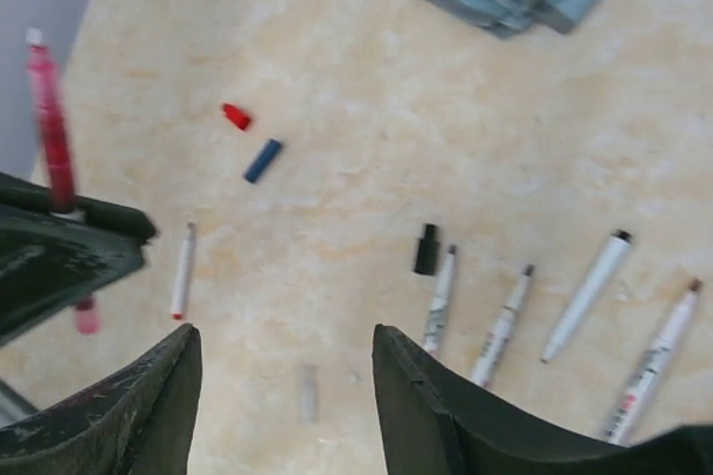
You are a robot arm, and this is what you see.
1. To remove the red pen at column 43, row 69 from the shot by discarding one half, left or right, which half goes?
left
2. Suppose the red cap at column 237, row 117 was the goal and the gripper had been traveling to the right as the camera sees it. Has it stopped short or overshot?
overshot
3. Does moving the red pen at column 43, row 69 a short way to the left in the image take it farther from the red cap at column 237, row 117?
yes
